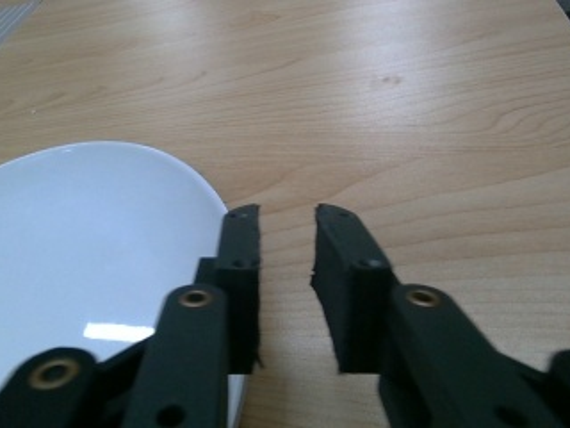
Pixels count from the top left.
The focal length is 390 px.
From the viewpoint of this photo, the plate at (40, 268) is 17.7 centimetres away.
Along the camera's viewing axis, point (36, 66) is 32.5 centimetres out.
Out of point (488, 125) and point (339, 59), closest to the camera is point (488, 125).
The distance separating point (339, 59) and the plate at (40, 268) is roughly 20.4 centimetres.
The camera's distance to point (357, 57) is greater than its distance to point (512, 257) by 9.2 centimetres.
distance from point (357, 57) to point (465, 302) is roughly 16.2 centimetres
